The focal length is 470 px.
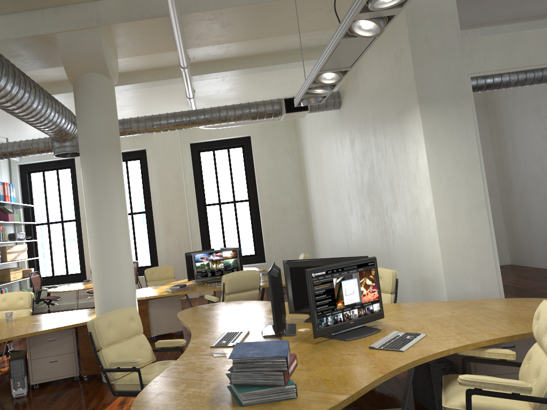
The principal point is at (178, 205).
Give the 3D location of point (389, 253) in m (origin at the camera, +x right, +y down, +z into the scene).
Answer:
(2.91, 0.68, 6.57)

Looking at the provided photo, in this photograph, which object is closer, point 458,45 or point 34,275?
point 458,45

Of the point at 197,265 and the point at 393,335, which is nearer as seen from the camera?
the point at 393,335

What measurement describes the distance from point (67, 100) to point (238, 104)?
3342mm

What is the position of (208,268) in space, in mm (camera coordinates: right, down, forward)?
(512, 1100, 8160)

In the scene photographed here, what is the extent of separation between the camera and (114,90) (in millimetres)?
5939

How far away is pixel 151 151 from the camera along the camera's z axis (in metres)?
12.4

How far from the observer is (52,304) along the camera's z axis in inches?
411

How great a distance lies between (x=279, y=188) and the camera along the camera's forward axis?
39.6 ft

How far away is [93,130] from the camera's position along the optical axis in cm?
570

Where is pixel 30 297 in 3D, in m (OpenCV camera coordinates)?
(-2.33, 1.45, 7.44)

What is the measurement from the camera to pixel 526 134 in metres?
10.4

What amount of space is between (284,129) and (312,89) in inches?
306

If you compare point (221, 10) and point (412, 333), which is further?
point (221, 10)

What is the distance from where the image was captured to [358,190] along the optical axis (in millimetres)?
7625

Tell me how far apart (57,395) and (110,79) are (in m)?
3.78

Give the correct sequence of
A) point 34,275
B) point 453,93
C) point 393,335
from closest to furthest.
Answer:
1. point 393,335
2. point 453,93
3. point 34,275

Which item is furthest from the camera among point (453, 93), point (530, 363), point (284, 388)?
point (453, 93)

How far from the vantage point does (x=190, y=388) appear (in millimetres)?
2811

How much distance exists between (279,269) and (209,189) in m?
15.6

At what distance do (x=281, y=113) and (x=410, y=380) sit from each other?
17.0 feet

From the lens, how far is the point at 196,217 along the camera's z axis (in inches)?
480

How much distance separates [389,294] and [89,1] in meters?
4.74
